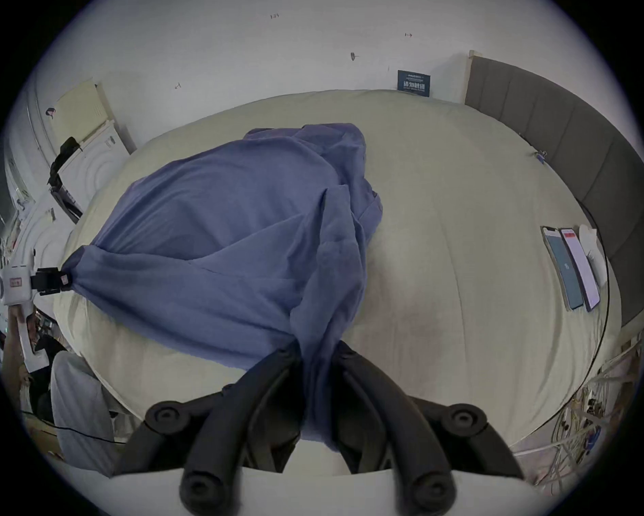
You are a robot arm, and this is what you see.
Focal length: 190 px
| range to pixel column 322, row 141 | 26.4 centimetres |
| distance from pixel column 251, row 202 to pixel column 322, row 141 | 14.7 centimetres |
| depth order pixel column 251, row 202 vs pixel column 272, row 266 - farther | pixel column 251, row 202 |
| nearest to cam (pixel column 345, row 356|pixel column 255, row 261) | pixel column 345, row 356 |
